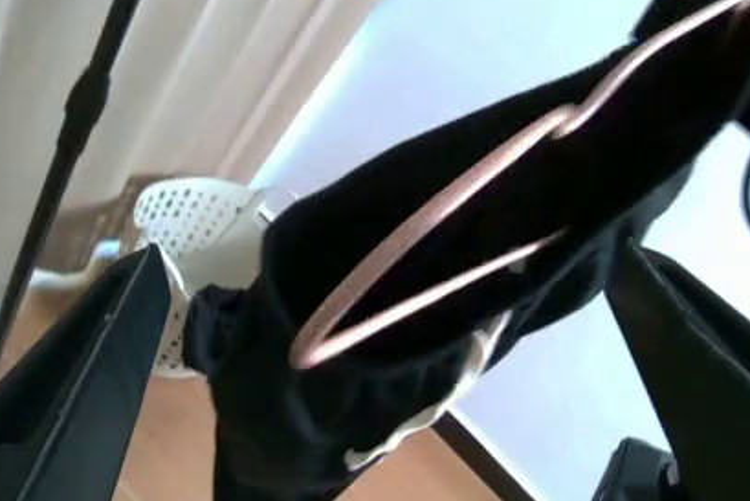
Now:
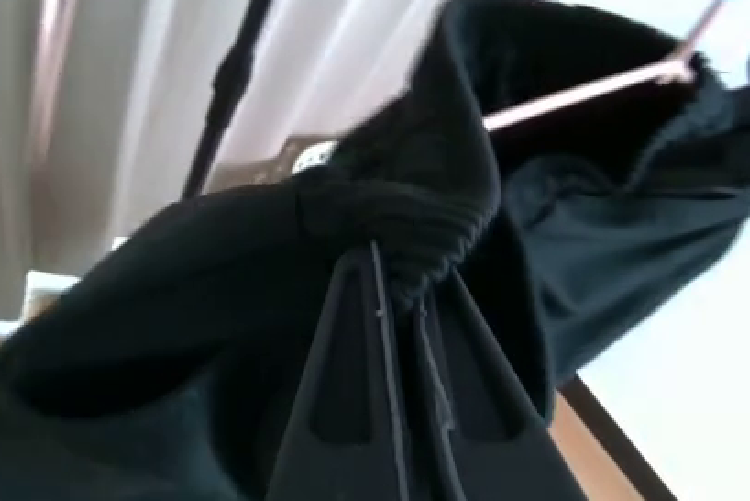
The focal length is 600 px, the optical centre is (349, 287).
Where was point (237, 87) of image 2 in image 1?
[96, 107]
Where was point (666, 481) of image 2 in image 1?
[515, 472]
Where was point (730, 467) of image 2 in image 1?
[565, 448]
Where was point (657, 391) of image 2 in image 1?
[498, 391]
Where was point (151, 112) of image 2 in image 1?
out of view
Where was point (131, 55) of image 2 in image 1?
out of view
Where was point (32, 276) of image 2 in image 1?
out of view
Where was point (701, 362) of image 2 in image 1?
[531, 358]
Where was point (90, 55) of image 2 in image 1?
out of view
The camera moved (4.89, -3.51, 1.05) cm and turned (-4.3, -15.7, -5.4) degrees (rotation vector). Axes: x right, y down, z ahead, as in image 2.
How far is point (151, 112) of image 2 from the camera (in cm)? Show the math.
In image 1: out of view, so can't triangulate
Depth by eye ≈ 90.9 cm
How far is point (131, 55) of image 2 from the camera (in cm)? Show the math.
In image 1: out of view, so can't triangulate
Depth by eye ≈ 76.9 cm
